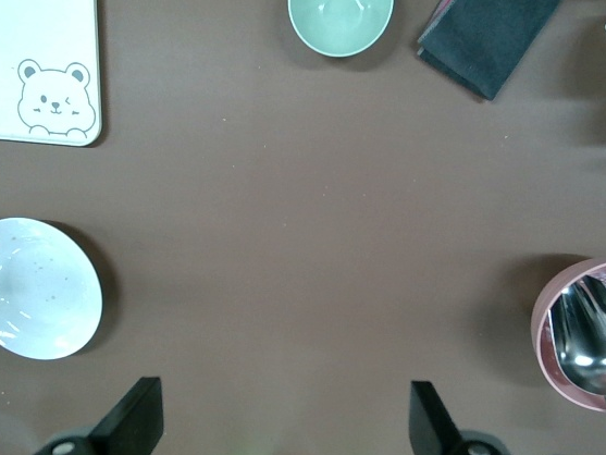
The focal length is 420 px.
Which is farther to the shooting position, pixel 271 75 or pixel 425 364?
pixel 425 364

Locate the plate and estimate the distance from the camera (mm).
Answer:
(32, 290), 666 mm

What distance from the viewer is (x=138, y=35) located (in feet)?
1.876

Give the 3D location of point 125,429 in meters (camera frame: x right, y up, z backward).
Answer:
(-0.051, -0.058, -0.121)

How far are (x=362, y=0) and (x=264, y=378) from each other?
0.549 metres

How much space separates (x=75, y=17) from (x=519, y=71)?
1.914 feet

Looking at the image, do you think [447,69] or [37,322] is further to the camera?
[37,322]

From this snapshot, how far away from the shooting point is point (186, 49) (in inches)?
22.33

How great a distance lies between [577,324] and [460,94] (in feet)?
1.077

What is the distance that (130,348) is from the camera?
67.7 cm

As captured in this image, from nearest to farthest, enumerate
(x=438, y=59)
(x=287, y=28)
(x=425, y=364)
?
(x=438, y=59)
(x=287, y=28)
(x=425, y=364)

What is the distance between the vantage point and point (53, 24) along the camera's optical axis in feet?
1.906

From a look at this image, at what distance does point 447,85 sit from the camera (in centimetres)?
53.3

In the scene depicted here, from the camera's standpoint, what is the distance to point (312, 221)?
593 mm

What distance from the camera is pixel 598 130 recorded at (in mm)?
519

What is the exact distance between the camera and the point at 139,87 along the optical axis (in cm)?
58.7

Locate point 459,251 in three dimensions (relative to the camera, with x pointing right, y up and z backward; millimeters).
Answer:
(217, -34, -575)

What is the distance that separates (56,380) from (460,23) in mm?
812
